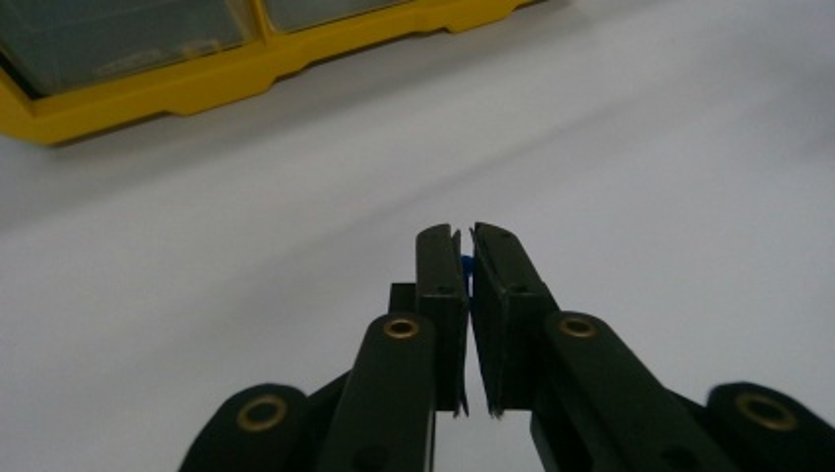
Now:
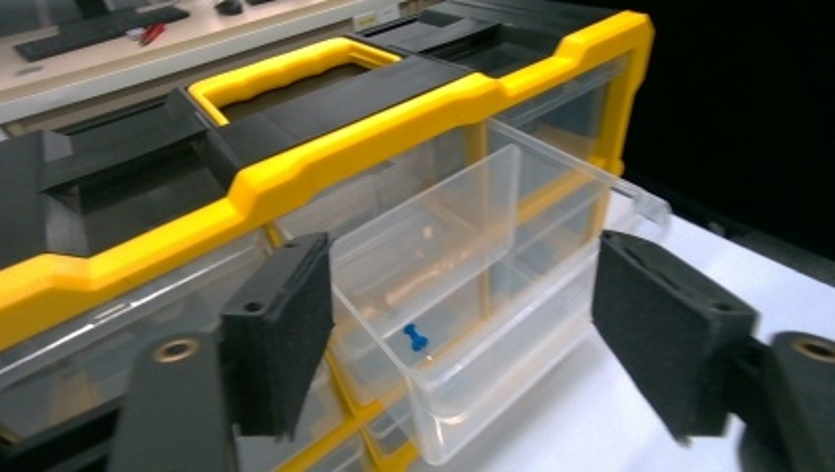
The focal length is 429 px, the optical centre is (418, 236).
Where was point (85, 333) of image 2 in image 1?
out of view
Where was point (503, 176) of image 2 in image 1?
out of view
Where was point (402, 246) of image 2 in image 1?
out of view
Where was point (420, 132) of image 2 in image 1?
out of view
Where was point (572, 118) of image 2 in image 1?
out of view
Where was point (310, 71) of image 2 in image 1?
out of view
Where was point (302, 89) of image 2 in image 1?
out of view
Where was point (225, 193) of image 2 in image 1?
out of view
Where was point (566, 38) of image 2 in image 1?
out of view
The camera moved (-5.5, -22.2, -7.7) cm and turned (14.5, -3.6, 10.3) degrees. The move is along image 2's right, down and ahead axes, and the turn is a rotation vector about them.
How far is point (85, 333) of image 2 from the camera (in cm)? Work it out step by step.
Match in image 1: out of view, so can't triangulate
Depth ~ 14.6 cm
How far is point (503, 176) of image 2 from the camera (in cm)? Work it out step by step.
Match in image 1: out of view, so can't triangulate
Depth ~ 21.1 cm
